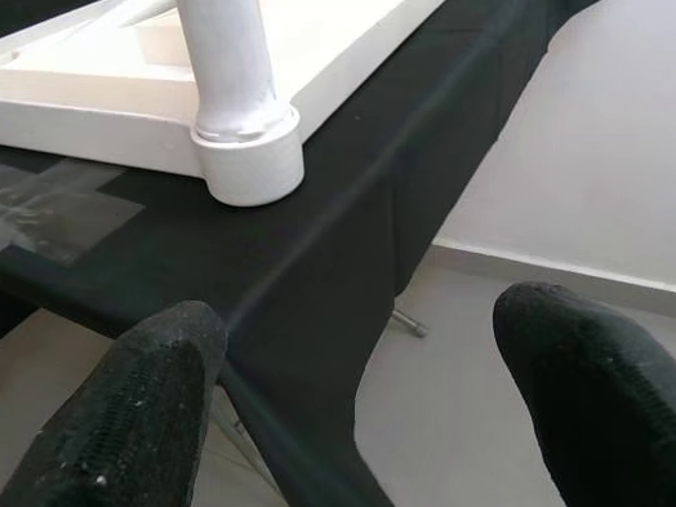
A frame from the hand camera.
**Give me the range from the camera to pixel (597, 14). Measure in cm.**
81.4

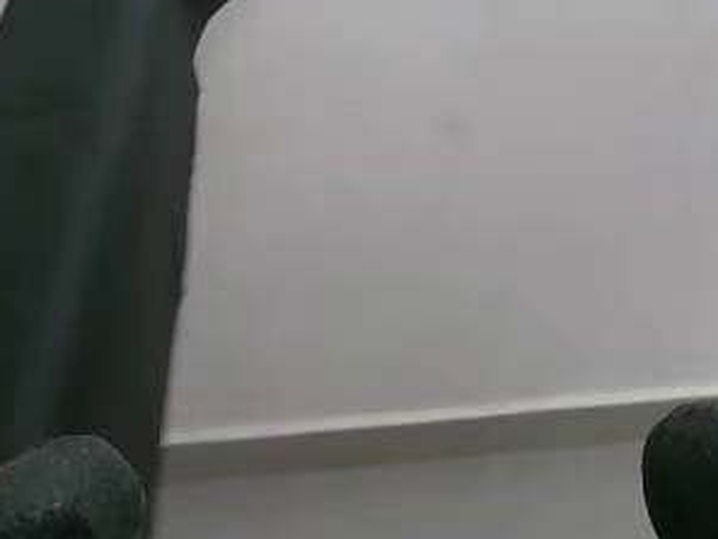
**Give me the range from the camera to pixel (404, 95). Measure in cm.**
89.2

